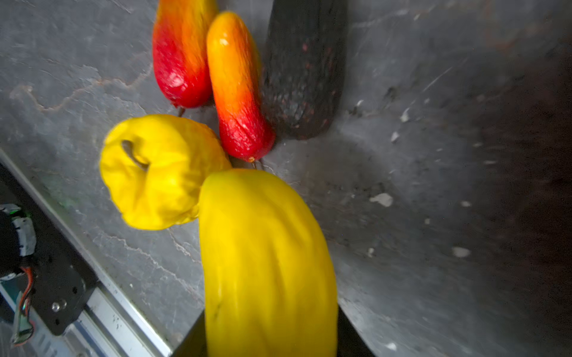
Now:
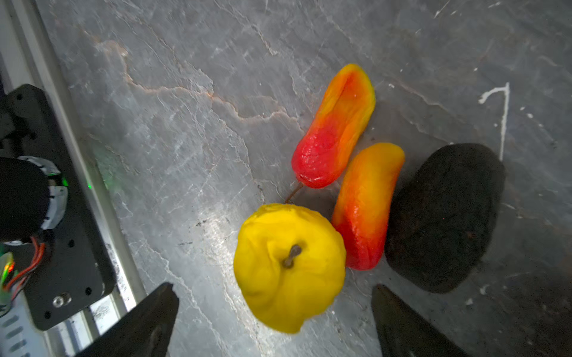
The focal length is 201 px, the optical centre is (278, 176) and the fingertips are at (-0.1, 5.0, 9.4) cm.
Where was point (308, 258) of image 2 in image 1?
[150, 149]
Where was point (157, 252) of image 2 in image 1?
[114, 236]
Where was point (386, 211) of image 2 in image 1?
[244, 82]
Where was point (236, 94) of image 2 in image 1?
[117, 67]
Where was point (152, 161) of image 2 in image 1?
[81, 164]
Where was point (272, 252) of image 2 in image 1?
[124, 162]
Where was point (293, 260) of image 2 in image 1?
[140, 158]
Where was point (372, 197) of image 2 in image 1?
[223, 75]
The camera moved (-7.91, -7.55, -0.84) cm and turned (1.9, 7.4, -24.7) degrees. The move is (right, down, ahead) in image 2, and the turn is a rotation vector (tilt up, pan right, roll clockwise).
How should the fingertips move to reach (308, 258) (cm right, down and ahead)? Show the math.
Match in image 1: (150, 149)
Lens distortion: small
Corrected for the turn = (150, 149) rotated by (-1.9, -7.4, 24.7) degrees = (137, 92)
Disparity in x = 137 - 308 = -171 px
Pixels from centre = 137 - 278 = -141 px
Depth = (focal length * move right - pixels from centre * move ahead) / disparity = (201 * (-7.91) - (-141) * (-0.84)) / (-171) = (-1589.91 - 118.44) / (-171) = -1708.35 / (-171) = 10.0 cm
Right of the camera ~ 1.5 cm
Down from the camera ~ 3.8 cm
Offset = (right, down, depth) - fingertips = (1.5, 3.8, 10.0) - (-0.1, 5.0, 9.4) = (1.6, -1.2, 0.6) cm
Between the fingers? maybe
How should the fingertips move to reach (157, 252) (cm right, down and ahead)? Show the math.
Match in image 1: (114, 236)
Lens distortion: small
Corrected for the turn = (114, 236) rotated by (-1.9, -7.4, 24.7) degrees = (51, 161)
Disparity in x = 51 - 157 = -106 px
Pixels from centre = 51 - 278 = -227 px
Depth = (focal length * move right - pixels from centre * move ahead) / disparity = (201 * (-7.91) - (-227) * (-0.84)) / (-106) = (-1589.91 - 190.68) / (-106) = -1780.59 / (-106) = 16.8 cm
Right of the camera ~ -10.1 cm
Down from the camera ~ 5.9 cm
Offset = (right, down, depth) - fingertips = (-10.1, 5.9, 16.8) - (-0.1, 5.0, 9.4) = (-10.0, 0.9, 7.4) cm
Between the fingers? no
